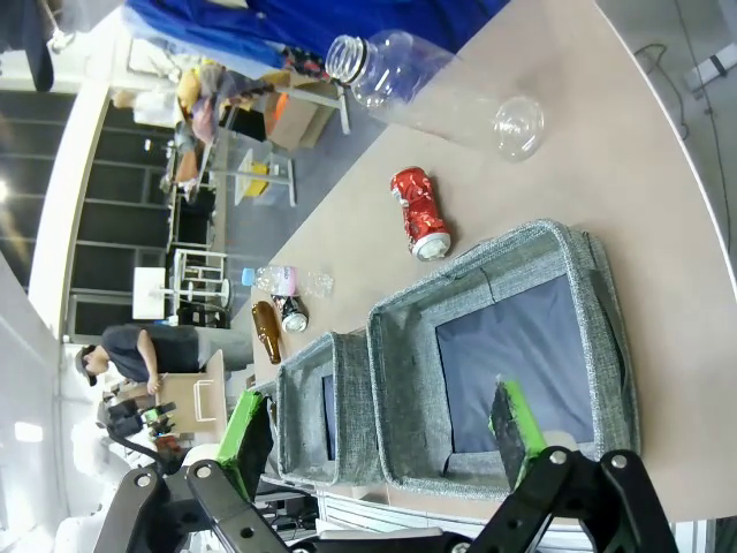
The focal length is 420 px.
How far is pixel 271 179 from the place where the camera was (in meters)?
3.041

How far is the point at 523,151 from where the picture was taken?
1.352 ft

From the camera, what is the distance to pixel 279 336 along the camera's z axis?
41.10 inches

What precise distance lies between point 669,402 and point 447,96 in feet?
1.050

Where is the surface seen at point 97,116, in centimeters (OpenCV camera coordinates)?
(-409.6, -253.4, 497.5)

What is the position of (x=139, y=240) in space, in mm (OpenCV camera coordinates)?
(-3269, -639, 5314)

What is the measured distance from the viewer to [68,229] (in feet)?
15.175

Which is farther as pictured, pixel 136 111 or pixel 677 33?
pixel 136 111

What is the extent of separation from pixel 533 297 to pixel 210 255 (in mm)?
5004

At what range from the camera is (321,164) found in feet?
9.001

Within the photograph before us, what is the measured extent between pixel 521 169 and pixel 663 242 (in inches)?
7.27

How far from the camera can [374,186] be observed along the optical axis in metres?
0.686

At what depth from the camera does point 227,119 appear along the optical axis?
228.1 centimetres

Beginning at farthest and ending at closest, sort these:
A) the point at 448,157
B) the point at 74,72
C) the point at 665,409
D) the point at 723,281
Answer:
1. the point at 74,72
2. the point at 448,157
3. the point at 665,409
4. the point at 723,281

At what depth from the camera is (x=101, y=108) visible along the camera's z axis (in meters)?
5.023

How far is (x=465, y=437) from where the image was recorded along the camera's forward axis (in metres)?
0.459

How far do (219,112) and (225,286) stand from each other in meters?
3.063

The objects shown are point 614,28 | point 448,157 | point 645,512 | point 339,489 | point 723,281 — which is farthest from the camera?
point 339,489

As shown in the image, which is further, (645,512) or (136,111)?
(136,111)

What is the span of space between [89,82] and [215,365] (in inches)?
223.41

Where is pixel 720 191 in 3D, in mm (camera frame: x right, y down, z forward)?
(920, -244, 787)

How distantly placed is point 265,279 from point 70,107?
6.427m

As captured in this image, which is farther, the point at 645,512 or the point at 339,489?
the point at 339,489
